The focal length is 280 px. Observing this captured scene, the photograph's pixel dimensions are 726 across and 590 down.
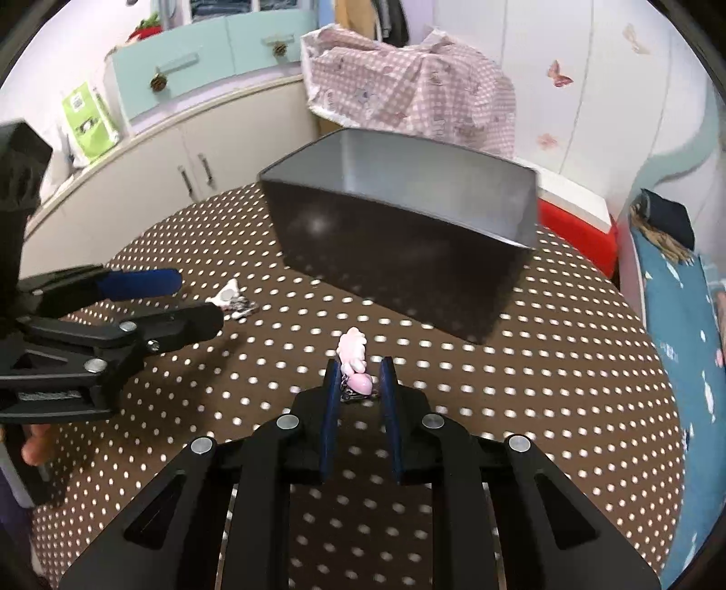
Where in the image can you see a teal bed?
(681, 295)

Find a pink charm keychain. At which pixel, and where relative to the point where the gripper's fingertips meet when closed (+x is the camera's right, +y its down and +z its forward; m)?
(354, 359), offset (-0.002, -0.012, -0.008)

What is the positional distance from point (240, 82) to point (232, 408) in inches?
39.59

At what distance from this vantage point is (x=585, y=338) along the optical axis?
5.38 inches

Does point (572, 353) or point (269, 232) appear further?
point (269, 232)

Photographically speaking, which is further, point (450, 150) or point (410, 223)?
point (450, 150)

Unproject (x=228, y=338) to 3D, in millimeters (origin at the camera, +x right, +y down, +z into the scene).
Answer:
(-77, 21, 154)

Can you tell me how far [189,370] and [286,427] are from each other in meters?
0.101

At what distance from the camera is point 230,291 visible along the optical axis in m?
0.169

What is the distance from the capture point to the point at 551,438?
0.341ft

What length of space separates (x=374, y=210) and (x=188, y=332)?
9.8 centimetres

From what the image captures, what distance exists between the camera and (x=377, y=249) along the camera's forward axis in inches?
5.15

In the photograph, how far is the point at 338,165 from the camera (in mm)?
199

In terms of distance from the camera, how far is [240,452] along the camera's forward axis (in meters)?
0.068

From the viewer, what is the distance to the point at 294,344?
149mm

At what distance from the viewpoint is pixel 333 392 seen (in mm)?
95

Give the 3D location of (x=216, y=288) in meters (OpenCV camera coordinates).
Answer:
(-0.099, -0.010, 0.180)

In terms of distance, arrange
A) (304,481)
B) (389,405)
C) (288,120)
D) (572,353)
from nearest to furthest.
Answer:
1. (304,481)
2. (389,405)
3. (572,353)
4. (288,120)

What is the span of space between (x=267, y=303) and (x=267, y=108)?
2.789 ft
